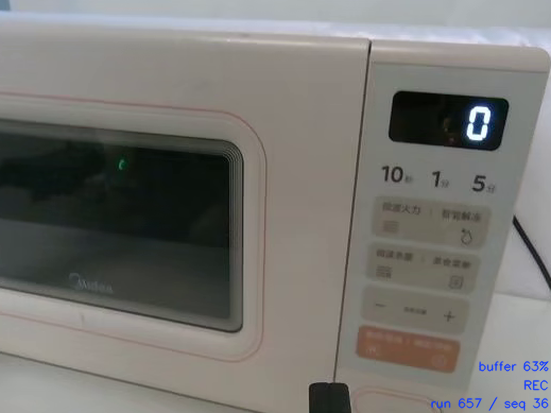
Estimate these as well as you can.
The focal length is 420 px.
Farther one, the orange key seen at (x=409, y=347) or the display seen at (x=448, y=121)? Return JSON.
{"value": "orange key"}

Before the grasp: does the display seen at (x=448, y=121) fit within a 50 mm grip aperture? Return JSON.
{"value": true}

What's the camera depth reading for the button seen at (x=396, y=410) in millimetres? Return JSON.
{"value_mm": 264}

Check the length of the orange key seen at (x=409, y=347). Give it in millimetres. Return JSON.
{"value_mm": 58}

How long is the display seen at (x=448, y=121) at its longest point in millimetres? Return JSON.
{"value_mm": 52}

